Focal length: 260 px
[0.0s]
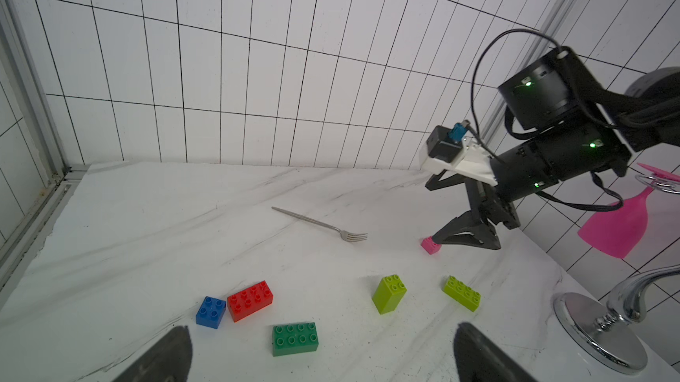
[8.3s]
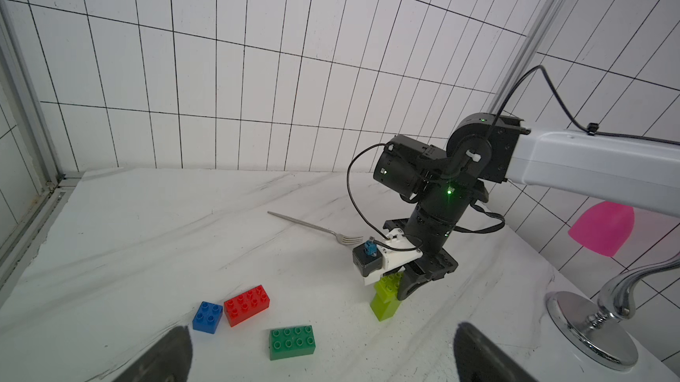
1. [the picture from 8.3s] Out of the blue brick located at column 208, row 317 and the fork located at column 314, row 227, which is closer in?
The blue brick
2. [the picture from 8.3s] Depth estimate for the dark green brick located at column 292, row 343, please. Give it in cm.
Approximately 36.8 centimetres
